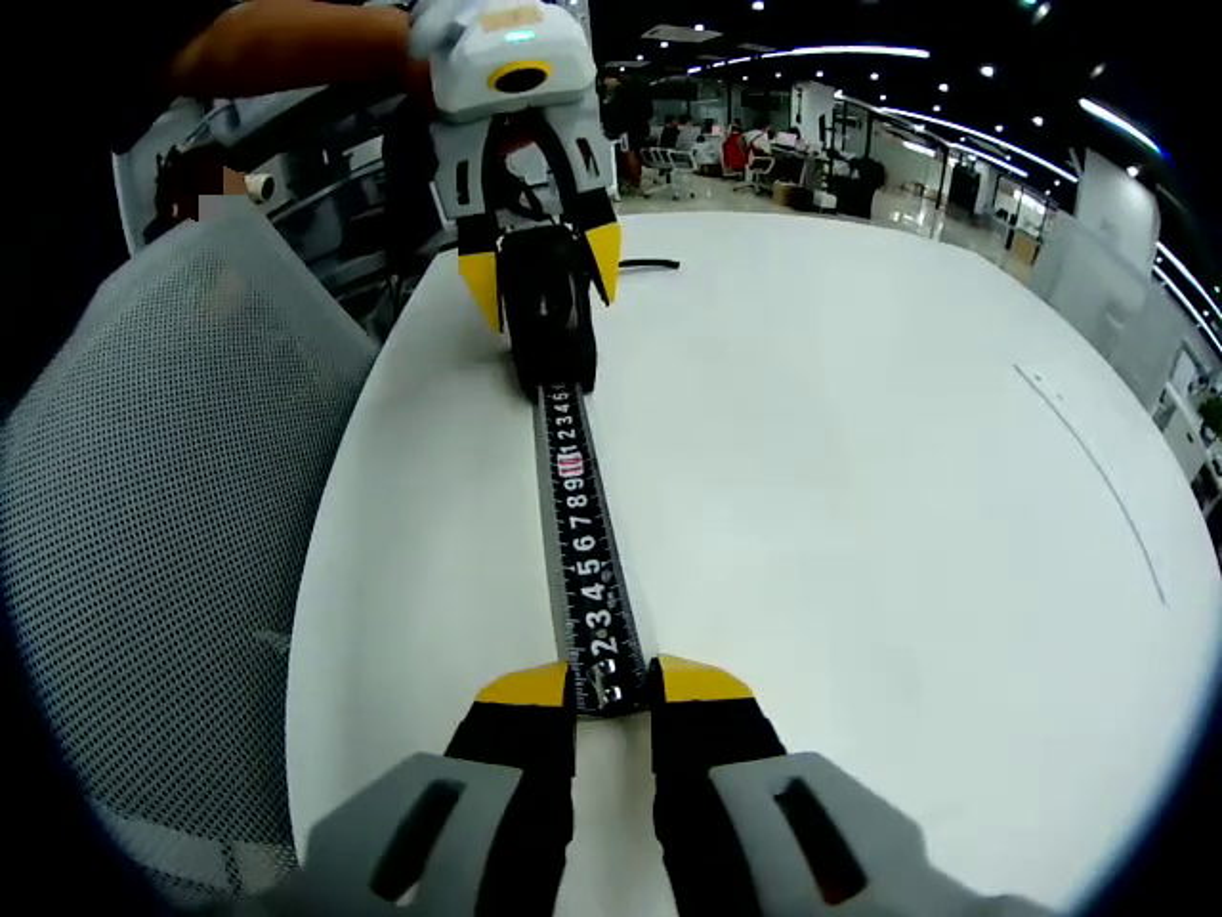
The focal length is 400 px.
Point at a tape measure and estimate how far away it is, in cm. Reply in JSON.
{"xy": [592, 602], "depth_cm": 13.0}
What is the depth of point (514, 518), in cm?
17.1
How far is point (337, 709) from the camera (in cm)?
11.0
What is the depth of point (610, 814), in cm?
9.2
